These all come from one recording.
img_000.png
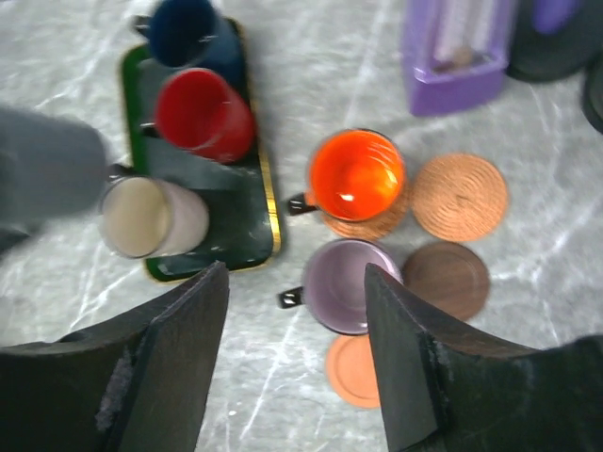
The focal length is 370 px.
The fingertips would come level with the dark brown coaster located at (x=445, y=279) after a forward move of 13 centimetres.
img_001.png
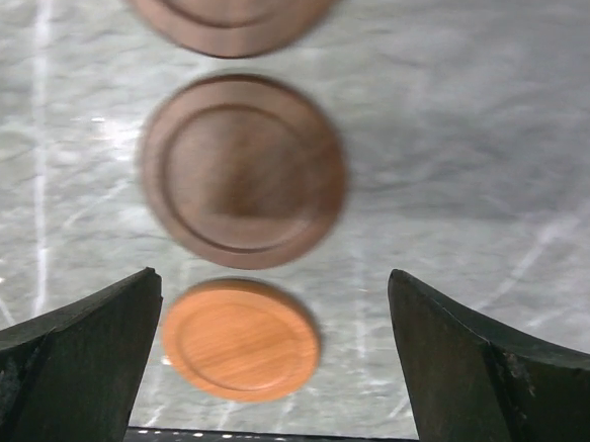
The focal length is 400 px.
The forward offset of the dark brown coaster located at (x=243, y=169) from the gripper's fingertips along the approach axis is 5 centimetres.
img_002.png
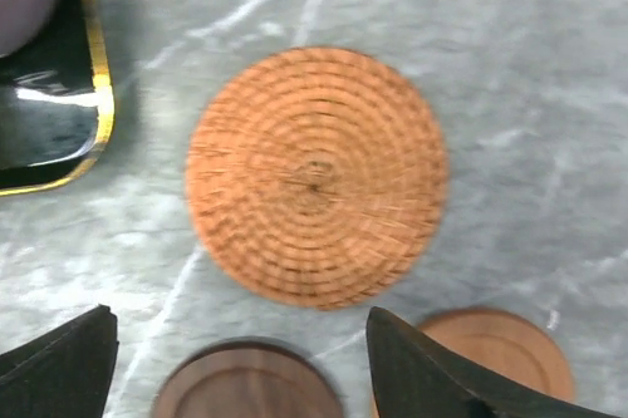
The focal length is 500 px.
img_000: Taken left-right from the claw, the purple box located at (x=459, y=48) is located 14 centimetres to the right.
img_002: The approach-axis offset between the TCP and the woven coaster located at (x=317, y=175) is 7 centimetres.
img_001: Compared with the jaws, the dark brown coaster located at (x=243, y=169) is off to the left.
